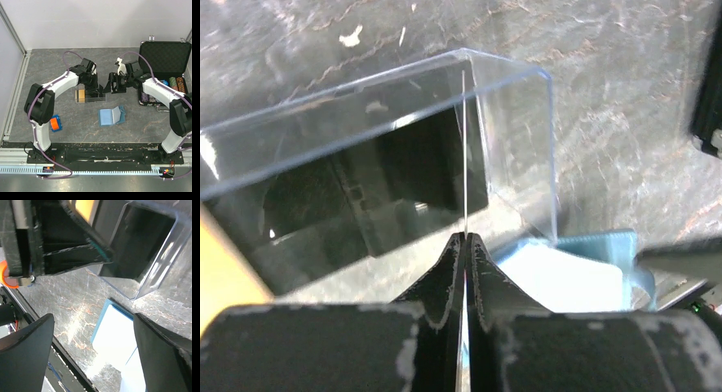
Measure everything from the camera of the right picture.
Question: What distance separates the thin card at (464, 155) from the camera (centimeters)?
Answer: 20.4 centimeters

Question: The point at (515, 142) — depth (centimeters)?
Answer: 21.8 centimeters

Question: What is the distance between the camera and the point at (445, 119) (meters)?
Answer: 0.186 meters

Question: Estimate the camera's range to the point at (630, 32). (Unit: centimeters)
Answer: 21.8 centimeters

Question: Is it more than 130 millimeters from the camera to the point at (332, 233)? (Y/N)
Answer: Y

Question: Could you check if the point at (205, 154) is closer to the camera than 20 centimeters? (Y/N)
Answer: Y

